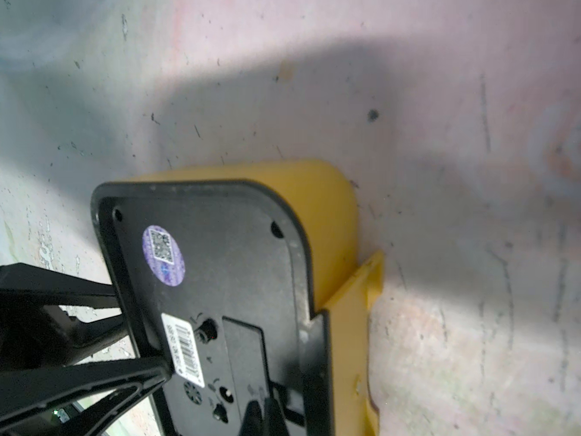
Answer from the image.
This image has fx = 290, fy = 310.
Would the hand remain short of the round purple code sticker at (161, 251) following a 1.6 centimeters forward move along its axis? Yes
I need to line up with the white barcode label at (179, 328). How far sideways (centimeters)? Left 3.0 centimeters
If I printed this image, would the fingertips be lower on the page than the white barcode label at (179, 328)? Yes
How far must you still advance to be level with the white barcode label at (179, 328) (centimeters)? 2.2 centimeters
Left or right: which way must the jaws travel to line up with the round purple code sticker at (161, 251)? Left
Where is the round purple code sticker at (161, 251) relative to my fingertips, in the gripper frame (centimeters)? Left 3.4 centimeters; up 4.0 centimeters; forward 2.8 centimeters
